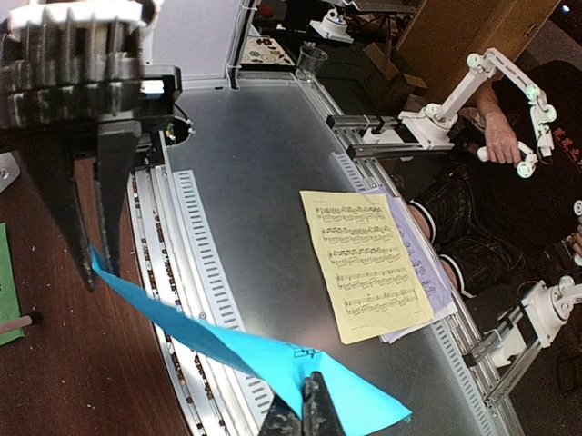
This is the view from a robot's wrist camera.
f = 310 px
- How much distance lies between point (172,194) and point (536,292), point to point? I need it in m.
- 0.899 metres.
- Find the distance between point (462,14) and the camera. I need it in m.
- 1.785 metres.
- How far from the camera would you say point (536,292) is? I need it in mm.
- 636 millimetres.
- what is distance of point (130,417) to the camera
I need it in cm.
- 31.4 centimetres.
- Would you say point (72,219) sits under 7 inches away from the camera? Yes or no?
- Yes.
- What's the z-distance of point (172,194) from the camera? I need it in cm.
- 51.6 centimetres.
